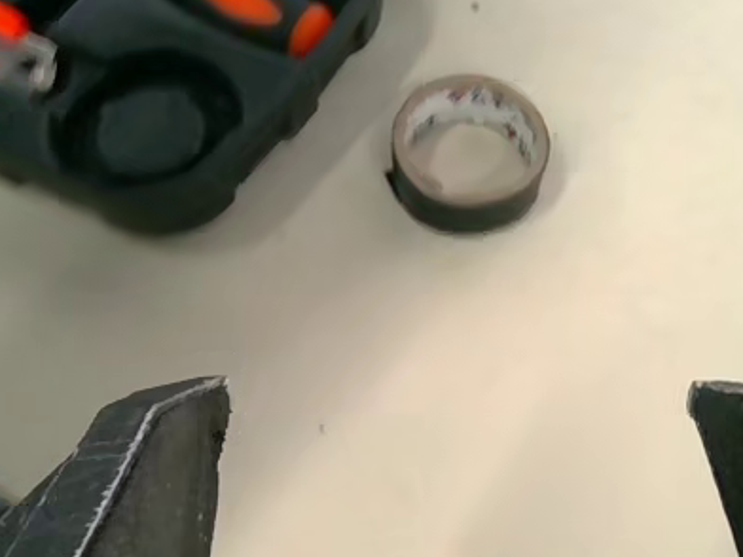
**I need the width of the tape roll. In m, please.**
0.050

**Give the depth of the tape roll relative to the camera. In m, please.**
0.244

